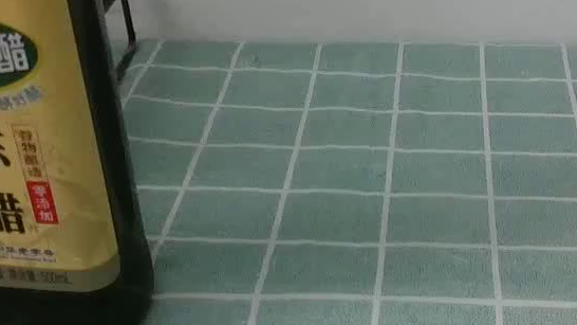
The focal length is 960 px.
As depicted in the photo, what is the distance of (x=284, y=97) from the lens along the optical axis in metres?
0.54

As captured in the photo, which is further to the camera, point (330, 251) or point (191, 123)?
point (191, 123)

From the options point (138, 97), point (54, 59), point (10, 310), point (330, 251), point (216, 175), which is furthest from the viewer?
point (138, 97)

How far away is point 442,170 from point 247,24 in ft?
0.64

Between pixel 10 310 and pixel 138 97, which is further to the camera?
pixel 138 97

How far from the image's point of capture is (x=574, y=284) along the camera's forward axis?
381 millimetres

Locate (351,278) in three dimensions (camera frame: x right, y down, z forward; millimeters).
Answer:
(26, 48, 396)

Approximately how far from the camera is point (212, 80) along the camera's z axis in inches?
22.16

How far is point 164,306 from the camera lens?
391mm

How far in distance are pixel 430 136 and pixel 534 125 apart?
0.181 ft

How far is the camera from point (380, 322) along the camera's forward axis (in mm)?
371

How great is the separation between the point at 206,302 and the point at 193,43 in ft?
0.82

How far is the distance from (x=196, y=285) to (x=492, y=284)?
0.12 metres

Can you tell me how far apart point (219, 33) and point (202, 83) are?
0.197ft

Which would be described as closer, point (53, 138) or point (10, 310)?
point (53, 138)

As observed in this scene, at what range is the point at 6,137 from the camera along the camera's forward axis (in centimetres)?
30.9

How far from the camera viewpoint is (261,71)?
0.57m

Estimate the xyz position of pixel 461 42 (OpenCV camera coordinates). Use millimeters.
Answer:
(106, -73, 586)

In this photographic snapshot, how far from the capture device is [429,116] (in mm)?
509

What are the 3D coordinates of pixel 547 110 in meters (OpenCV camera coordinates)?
(0.139, -0.028, 0.506)

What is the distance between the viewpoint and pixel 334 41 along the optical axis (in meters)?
0.60

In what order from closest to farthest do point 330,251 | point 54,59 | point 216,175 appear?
1. point 54,59
2. point 330,251
3. point 216,175

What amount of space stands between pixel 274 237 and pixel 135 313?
8.1 centimetres
